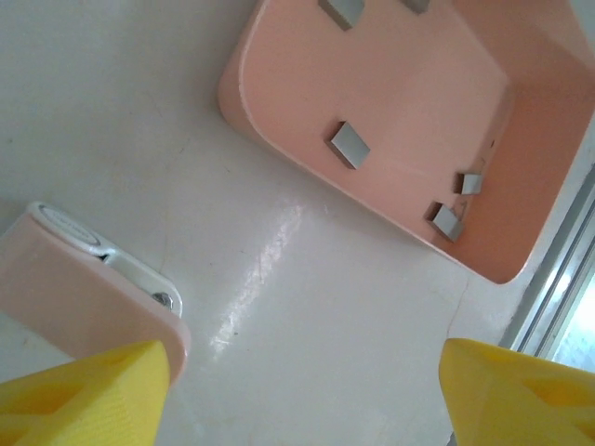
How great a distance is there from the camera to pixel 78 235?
113mm

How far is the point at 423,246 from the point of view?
0.214m

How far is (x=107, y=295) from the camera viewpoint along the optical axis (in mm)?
102

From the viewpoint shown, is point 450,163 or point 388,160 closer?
point 388,160

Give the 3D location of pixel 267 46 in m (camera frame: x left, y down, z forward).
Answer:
(0.012, -0.071, 0.147)

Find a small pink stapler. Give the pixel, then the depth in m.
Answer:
[82, 283], 0.101 m

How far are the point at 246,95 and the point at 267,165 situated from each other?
0.099 feet

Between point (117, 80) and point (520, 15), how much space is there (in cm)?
19.0

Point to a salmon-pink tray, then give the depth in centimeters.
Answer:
[409,103], 18.8 centimeters

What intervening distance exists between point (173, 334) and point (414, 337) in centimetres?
17.1

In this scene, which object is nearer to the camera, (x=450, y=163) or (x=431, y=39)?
(x=431, y=39)

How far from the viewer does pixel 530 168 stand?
209 mm

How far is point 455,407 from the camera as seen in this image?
0.087m

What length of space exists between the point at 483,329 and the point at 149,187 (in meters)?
0.248

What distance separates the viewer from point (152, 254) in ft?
0.469

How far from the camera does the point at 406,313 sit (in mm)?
222

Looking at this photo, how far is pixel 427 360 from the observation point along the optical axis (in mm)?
240

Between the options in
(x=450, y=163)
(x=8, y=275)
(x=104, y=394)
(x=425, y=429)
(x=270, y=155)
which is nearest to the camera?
(x=104, y=394)

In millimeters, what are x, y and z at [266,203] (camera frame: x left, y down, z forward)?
(14, -8, 162)
